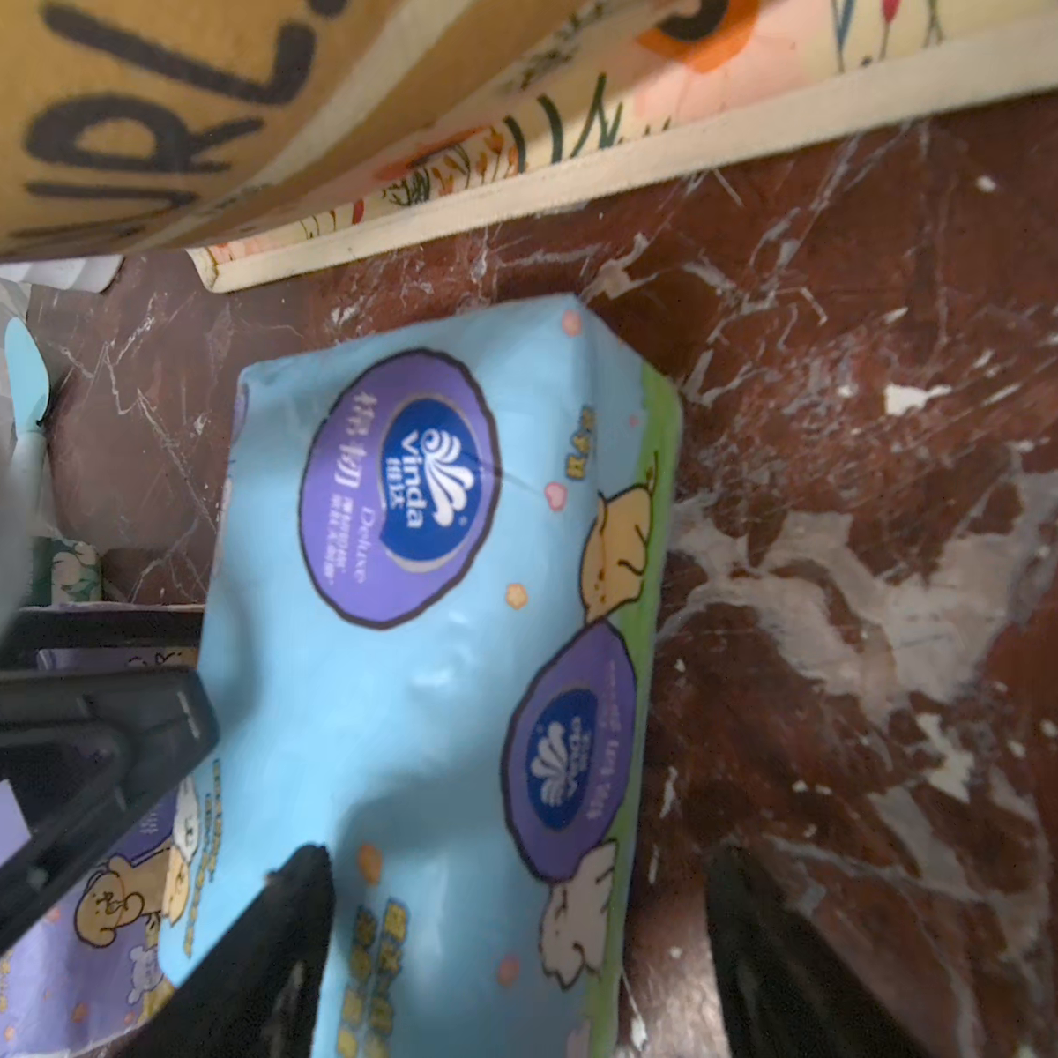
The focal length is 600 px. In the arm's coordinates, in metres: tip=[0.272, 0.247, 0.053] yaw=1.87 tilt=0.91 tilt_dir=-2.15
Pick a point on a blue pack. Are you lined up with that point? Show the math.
Blue pack: pixel (424, 655)
Going straight down, the gripper lands at: (516, 871)
Gap right in the image ~ -0.009 m
Gap up in the image ~ 0.032 m
Image right, in the arm's axes = (cos(yaw), sin(yaw)) = (cos(1.87), sin(1.87)) = (-0.295, 0.956)
Image up, in the arm's axes = (-sin(yaw), cos(yaw)) = (-0.956, -0.295)
Move = gap right * image right + gap up * image up = -0.009 * (-0.295, 0.956) + 0.032 * (-0.956, -0.295) = (-0.028, -0.018) m
New position = tip + move = (0.272, 0.247) + (-0.028, -0.018) = (0.244, 0.229) m
Distance to move = sqrt((-0.028)**2 + (-0.018)**2) = 0.033 m
Lined up (within 0.02 m)? 0.033 >= 0.02, so no
